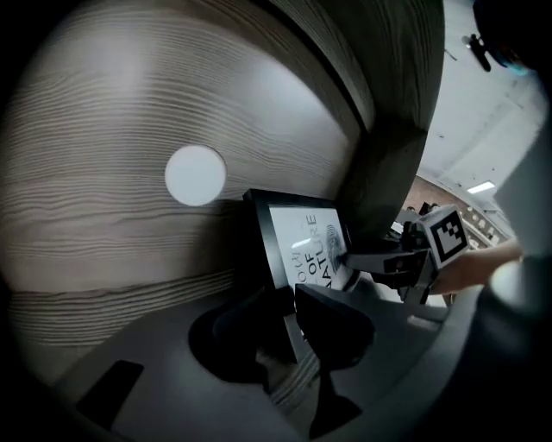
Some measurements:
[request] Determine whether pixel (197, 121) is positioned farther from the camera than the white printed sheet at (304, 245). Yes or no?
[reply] no
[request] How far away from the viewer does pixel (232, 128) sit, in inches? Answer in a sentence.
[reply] Seen from the camera, pixel (232, 128) lies at a depth of 3.4 in.
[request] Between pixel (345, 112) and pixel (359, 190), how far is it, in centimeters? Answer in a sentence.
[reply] The direct distance between pixel (359, 190) and pixel (345, 112) works out to 16.8 cm.
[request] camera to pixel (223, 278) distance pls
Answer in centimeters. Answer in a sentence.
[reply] Measured from the camera, pixel (223, 278) is 15.0 cm away.
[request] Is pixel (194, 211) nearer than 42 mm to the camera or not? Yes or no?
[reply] no
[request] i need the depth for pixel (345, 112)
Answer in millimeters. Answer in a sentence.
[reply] Pixel (345, 112) sits 160 mm from the camera.
